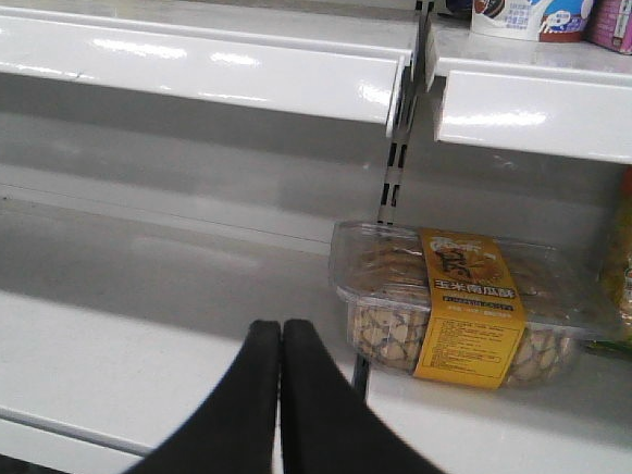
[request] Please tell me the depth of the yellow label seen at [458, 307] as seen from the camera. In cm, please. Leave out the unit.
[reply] 43.7
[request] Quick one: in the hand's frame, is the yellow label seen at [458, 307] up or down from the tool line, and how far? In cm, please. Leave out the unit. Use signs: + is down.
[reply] 14.7
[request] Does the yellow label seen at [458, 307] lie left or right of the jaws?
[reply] right
